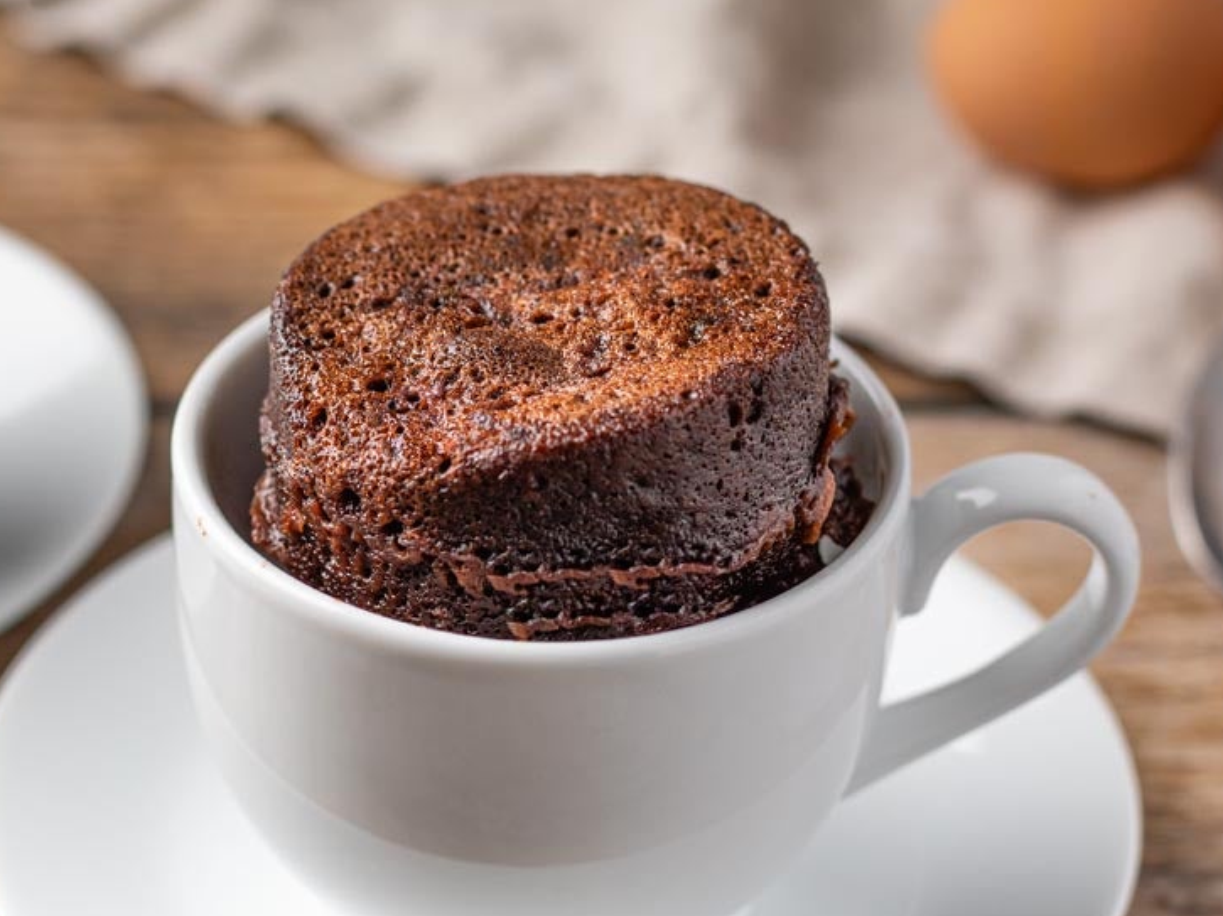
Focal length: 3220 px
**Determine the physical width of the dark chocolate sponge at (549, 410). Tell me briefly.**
About 6.6 cm.

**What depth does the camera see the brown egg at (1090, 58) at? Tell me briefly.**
Estimated at 59.7 cm.

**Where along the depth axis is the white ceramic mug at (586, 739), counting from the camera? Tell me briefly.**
I'd estimate 35.9 cm.

